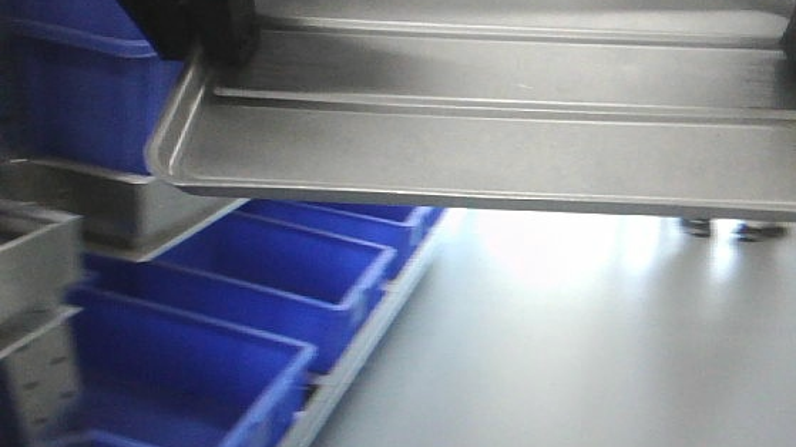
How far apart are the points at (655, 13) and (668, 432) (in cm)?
146.9
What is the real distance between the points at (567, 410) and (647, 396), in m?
0.22
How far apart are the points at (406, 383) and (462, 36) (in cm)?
163.8
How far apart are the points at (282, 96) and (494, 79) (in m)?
0.08
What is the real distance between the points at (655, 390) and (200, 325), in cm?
112.7
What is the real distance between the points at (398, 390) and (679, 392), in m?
0.74
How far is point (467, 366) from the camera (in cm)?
197.2
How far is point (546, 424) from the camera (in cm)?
169.0
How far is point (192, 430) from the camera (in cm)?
127.3
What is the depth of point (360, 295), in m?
1.77
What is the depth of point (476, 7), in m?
0.29
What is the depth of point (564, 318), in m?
2.19
